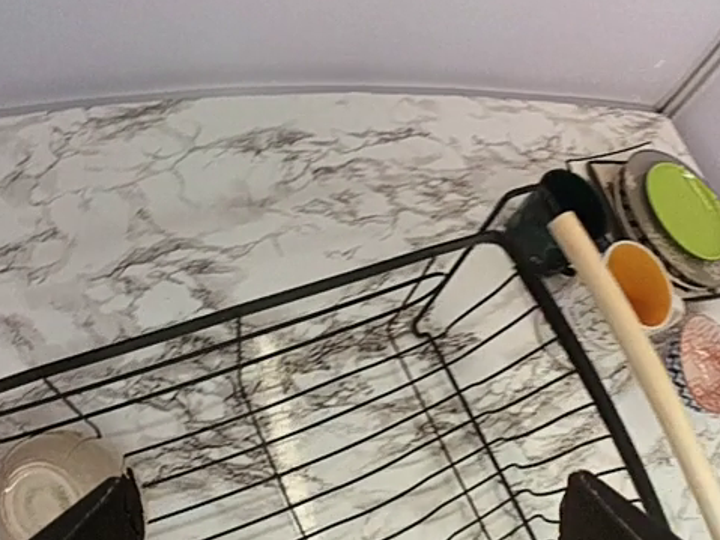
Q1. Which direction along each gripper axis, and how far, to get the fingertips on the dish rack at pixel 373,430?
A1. 0.02 m to the right, 0.22 m down, 0.24 m forward.

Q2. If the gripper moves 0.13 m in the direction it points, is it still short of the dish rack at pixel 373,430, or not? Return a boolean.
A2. True

